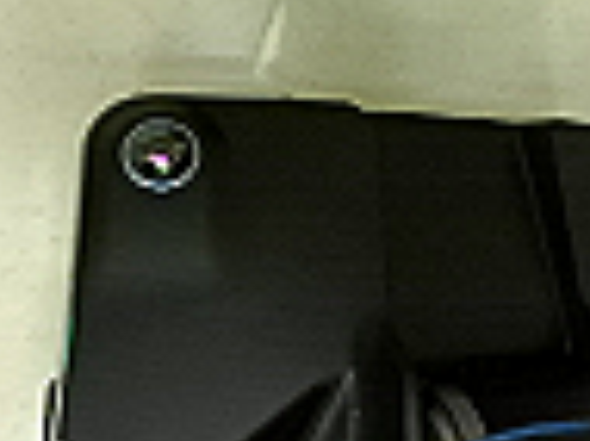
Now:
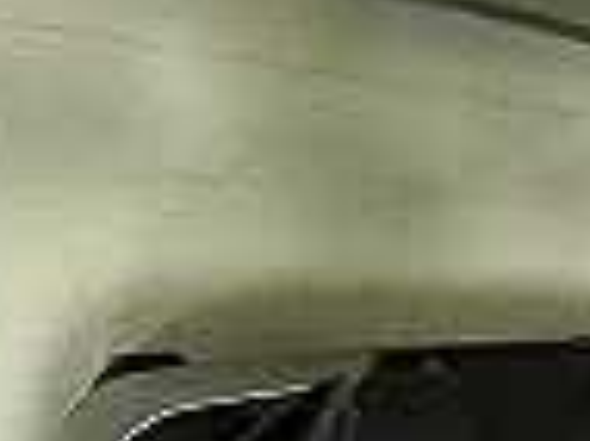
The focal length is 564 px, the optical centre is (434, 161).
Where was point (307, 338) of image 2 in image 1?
hidden
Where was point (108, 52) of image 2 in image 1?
out of view
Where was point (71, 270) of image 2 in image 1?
[103, 75]
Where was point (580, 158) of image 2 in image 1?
[552, 6]
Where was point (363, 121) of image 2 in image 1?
out of view
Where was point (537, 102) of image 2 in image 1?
out of view
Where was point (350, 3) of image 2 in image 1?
out of view
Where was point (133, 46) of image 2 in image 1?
out of view
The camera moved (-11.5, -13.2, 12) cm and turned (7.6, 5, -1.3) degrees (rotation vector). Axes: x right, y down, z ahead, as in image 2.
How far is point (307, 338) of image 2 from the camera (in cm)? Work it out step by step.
Same point in image 1: hidden, so can't triangulate
Depth by eye: about 63.1 cm
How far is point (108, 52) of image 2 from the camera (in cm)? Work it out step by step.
Same point in image 1: out of view, so can't triangulate
Depth by eye: about 62.3 cm
